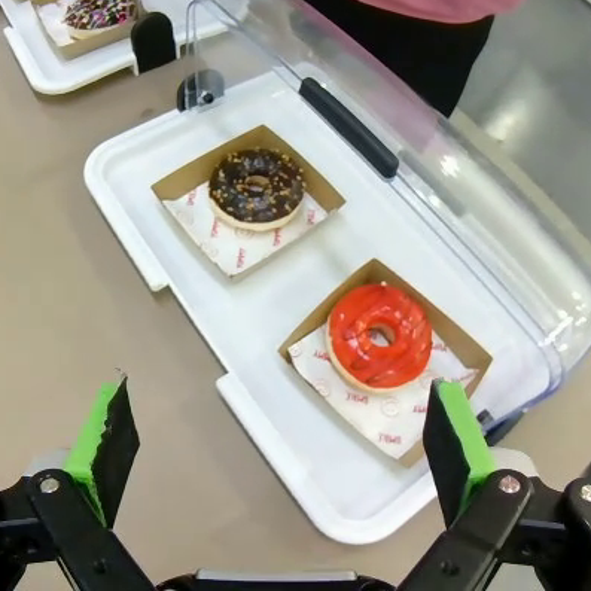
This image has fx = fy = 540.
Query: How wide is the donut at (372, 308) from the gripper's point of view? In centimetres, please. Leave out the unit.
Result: 8.8
